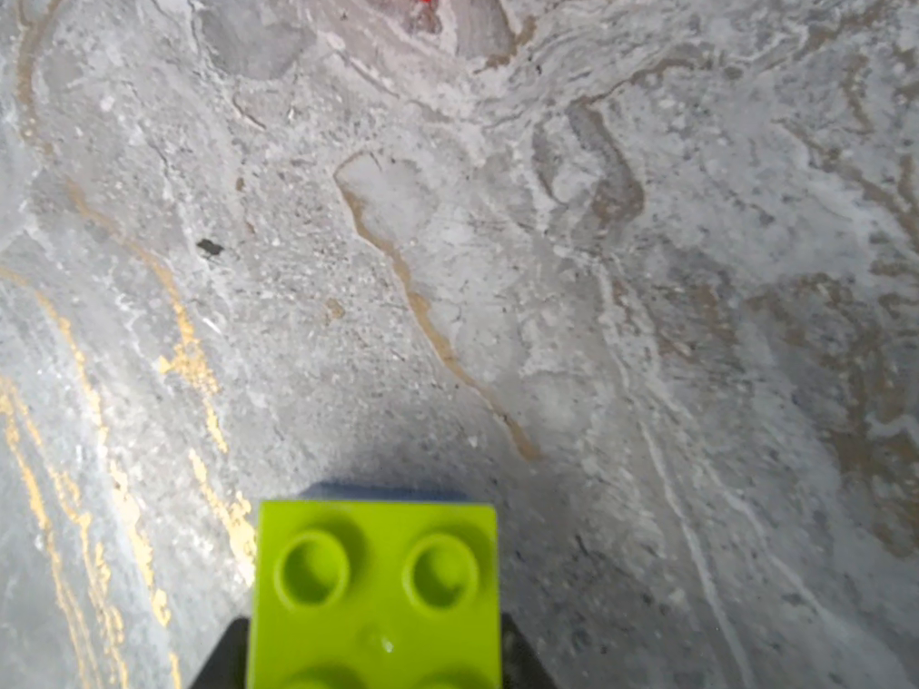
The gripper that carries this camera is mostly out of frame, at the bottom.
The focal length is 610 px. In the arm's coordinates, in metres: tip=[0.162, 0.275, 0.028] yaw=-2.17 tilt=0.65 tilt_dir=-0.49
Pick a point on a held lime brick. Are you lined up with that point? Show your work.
Held lime brick: at (372, 648)
Going straight down, the gripper lands at: (378, 655)
Error right in the image ~ 0.000 m
Error up in the image ~ 0.006 m
Image right, in the arm's axes = (cos(yaw), sin(yaw)) = (cos(-2.17), sin(-2.17)) = (-0.564, -0.826)
Image up, in the arm's axes = (-sin(yaw), cos(yaw)) = (0.826, -0.564)
Move = error right * image right + error up * image up = 0.000 * (-0.564, -0.826) + 0.006 * (0.826, -0.564) = (0.005, -0.003) m
Goal = tip + move = (0.162, 0.275) + (0.005, -0.003) = (0.167, 0.272) m
Distance to move = sqrt(0.005**2 + (-0.003)**2) = 0.006 m
Lined up (within 0.02 m)? 0.006 < 0.02, so yes
